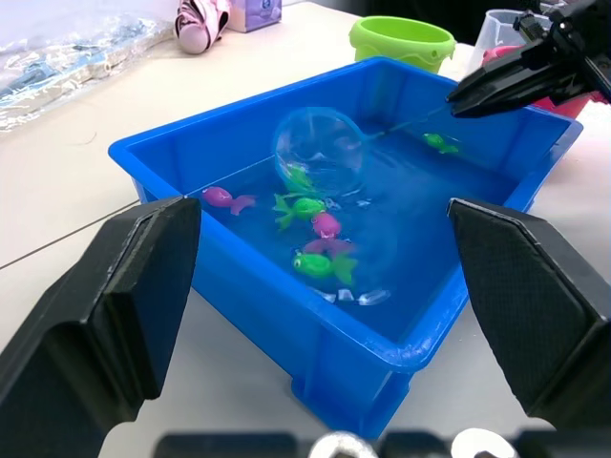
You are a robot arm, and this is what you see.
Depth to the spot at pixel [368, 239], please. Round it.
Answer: 26 centimeters
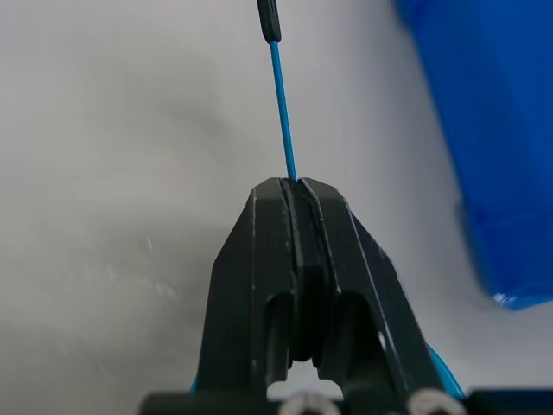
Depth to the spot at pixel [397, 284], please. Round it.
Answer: 6 centimeters
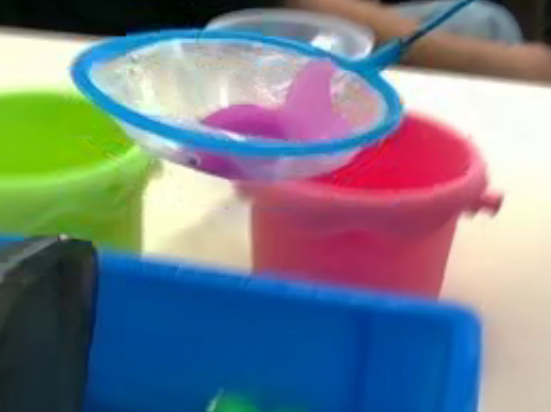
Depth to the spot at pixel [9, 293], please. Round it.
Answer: 7 centimeters
